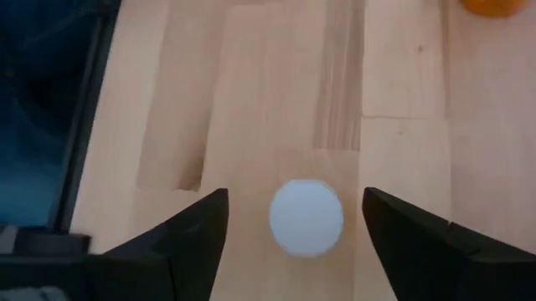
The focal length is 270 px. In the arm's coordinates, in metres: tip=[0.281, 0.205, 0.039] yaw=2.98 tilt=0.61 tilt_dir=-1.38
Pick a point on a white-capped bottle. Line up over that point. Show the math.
White-capped bottle: pixel (306, 216)
Spot straight below the gripper: (295, 197)
Offset right in the picture ~ 0.005 m
Offset up in the picture ~ -0.007 m
Picture right, in the arm's axes = (cos(yaw), sin(yaw)) = (cos(2.98), sin(2.98)) = (-0.987, 0.161)
Picture up, in the arm's axes = (-sin(yaw), cos(yaw)) = (-0.161, -0.987)
Move = offset right * picture right + offset up * picture up = 0.005 * (-0.987, 0.161) + (-0.007) * (-0.161, -0.987) = (-0.004, 0.008) m
New position = tip + move = (0.281, 0.205) + (-0.004, 0.008) = (0.277, 0.213) m
Length of the move = sqrt((-0.004)**2 + 0.008**2) = 0.009 m
Lined up to begin with (within 0.02 m)? 0.009 < 0.02, so yes
